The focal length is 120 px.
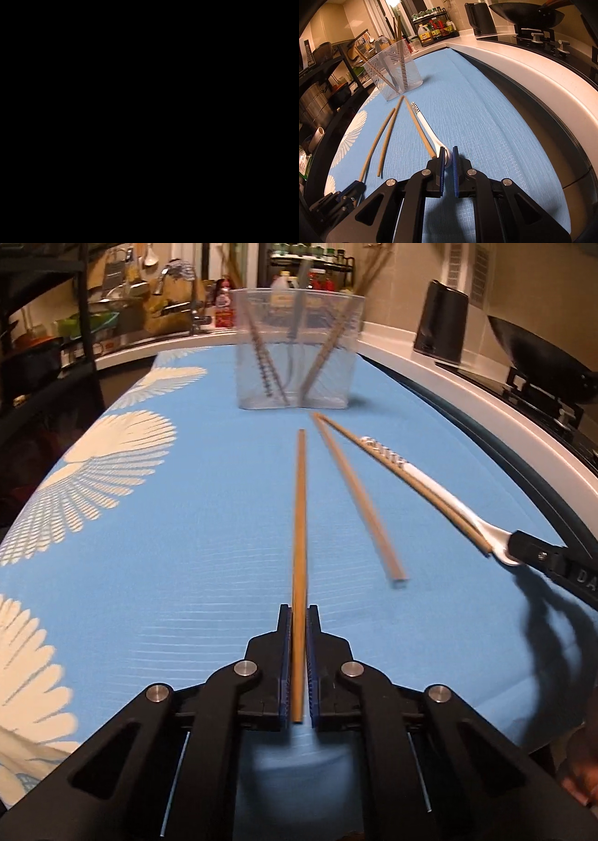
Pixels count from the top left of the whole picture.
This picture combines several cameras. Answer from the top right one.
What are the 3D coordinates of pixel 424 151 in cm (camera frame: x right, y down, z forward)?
(-3.3, 3.9, 15.4)

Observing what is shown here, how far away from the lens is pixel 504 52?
0.650 feet

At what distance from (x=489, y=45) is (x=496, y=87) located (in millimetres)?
189

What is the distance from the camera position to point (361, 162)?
0.573 feet

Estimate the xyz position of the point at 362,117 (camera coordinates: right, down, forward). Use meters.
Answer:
(-0.323, -0.021, 0.341)

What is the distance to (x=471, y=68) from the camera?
0.304 meters

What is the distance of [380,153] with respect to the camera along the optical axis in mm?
175

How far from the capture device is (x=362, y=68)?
966 millimetres

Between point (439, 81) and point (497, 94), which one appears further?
point (439, 81)

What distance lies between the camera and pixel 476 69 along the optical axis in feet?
0.965

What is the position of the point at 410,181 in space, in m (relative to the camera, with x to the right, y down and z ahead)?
(-0.026, 0.040, 0.068)

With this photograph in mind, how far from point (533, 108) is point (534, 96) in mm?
20

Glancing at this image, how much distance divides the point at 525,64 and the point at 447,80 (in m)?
0.195

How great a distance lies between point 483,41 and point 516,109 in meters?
0.373

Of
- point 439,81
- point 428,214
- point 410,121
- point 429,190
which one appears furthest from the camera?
point 439,81

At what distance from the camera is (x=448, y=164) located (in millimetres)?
127

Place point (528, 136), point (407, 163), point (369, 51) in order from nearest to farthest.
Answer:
point (528, 136) < point (407, 163) < point (369, 51)

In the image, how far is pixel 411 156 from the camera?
152mm

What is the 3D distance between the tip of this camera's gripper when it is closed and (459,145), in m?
0.021

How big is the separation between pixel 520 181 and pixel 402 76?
1.181 feet

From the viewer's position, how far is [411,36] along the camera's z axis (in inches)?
43.99

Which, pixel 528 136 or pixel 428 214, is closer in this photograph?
pixel 428 214

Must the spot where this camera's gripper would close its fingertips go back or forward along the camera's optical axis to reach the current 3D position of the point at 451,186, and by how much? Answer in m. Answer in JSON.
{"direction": "back", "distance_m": 0.020}

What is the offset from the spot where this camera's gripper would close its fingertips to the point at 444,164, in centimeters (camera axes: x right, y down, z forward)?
(-0.5, 0.0, -3.4)

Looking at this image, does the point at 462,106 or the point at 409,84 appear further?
the point at 409,84

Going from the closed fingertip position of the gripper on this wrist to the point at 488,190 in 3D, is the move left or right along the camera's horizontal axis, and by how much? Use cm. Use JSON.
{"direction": "right", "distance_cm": 2.4}

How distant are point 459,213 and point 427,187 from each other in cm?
5.4
